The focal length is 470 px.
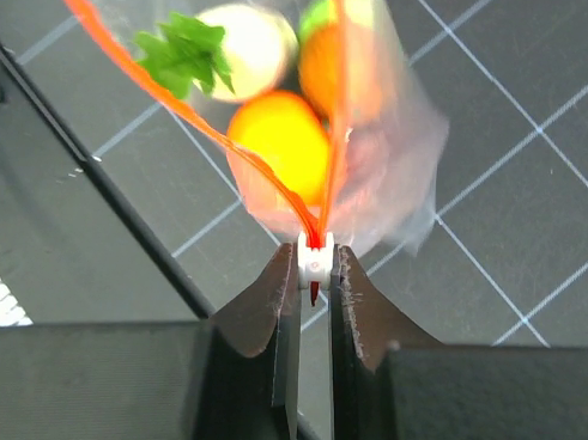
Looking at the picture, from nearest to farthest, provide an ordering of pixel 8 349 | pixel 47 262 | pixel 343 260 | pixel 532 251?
pixel 8 349 < pixel 343 260 < pixel 532 251 < pixel 47 262

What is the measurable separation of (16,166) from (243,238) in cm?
19.4

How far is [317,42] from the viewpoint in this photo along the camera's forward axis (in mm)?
305

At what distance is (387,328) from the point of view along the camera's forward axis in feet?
0.261

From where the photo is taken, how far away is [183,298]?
14.81 inches

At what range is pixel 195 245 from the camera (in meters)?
0.378

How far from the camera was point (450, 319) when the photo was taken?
1.179 ft

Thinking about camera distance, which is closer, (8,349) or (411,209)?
(8,349)

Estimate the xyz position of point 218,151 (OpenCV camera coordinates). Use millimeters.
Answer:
(-60, -56, 379)

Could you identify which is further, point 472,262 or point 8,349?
point 472,262

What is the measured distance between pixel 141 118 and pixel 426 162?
0.760 feet

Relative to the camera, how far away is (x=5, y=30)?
0.396 m

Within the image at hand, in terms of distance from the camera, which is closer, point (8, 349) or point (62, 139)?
point (8, 349)

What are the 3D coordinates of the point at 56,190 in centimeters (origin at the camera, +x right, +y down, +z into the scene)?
(-18.9, -2.4, 38.5)

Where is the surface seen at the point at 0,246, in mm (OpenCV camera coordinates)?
(-233, 21, 387)

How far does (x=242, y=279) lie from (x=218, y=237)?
3.8 cm

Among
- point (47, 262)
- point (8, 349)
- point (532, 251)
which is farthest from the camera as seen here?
point (47, 262)

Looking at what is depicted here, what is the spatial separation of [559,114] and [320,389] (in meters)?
0.288

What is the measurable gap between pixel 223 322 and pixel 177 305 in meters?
0.308

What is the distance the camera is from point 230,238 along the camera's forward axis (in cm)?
37.6

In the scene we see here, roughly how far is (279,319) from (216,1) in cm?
35.1

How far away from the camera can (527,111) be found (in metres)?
0.358

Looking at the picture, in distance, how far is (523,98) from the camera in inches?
14.10
